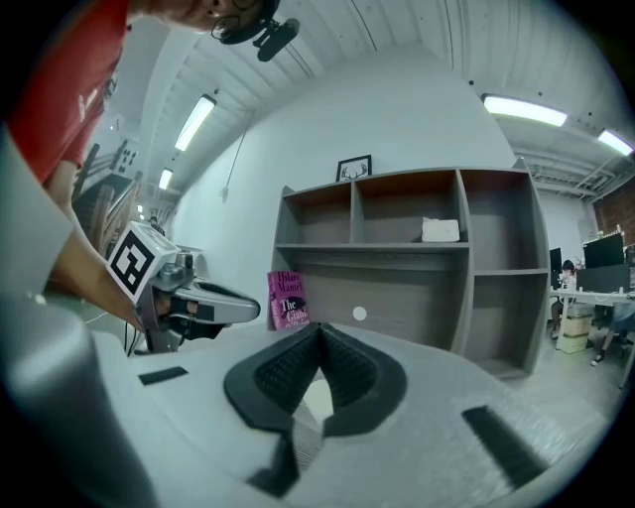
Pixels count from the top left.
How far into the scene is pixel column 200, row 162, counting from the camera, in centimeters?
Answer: 232.4 cm
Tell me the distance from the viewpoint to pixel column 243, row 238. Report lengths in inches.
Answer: 37.7 in
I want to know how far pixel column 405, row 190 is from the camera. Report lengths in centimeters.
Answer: 45.3 cm
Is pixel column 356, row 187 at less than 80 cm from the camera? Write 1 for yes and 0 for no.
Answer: 1
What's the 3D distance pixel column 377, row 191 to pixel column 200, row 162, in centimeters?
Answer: 357.9 cm
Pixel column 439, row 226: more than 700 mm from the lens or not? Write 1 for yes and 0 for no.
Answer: 0
